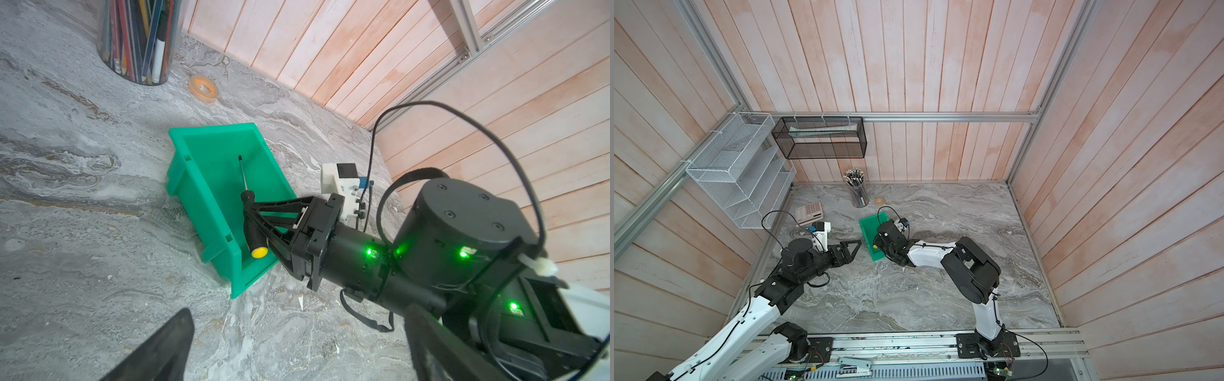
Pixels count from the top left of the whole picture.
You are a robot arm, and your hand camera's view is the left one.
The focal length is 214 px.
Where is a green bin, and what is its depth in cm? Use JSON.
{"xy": [198, 184], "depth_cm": 21.9}
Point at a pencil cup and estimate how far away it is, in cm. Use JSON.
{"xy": [138, 43], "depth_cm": 26.7}
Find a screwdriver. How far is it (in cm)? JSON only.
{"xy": [252, 233], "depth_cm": 23.7}
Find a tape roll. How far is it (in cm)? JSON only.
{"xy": [203, 88], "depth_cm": 37.5}
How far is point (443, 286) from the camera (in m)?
0.16
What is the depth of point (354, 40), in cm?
55.5
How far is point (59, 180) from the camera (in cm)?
21.5
